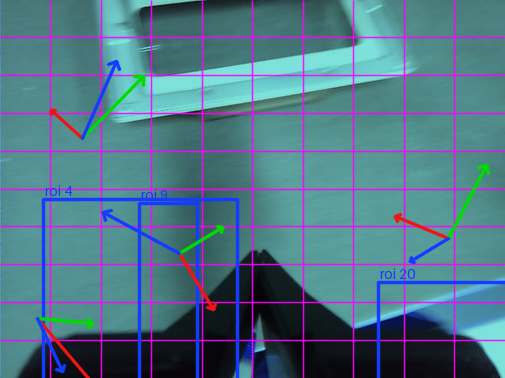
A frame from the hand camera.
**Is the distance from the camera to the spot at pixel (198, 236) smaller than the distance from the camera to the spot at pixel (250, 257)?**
no

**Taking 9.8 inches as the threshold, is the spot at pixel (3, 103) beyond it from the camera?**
yes

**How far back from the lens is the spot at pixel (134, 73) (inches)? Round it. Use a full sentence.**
From the lens, the spot at pixel (134, 73) is about 13 inches away.

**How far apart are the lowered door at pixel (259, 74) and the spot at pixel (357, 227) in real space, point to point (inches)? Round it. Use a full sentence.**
The vector from the lowered door at pixel (259, 74) to the spot at pixel (357, 227) has a length of 7 inches.

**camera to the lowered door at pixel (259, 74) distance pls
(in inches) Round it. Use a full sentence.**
The camera is separated from the lowered door at pixel (259, 74) by 13 inches.

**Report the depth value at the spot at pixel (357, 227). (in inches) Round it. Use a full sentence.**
The spot at pixel (357, 227) is at a depth of 13 inches.

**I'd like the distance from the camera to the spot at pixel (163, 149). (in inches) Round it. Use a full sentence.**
The image puts the spot at pixel (163, 149) at a depth of 14 inches.

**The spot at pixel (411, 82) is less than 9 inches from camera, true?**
no

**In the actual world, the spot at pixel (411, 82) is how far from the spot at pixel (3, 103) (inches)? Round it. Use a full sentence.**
Measured point to point, the spot at pixel (411, 82) and the spot at pixel (3, 103) are 17 inches apart.

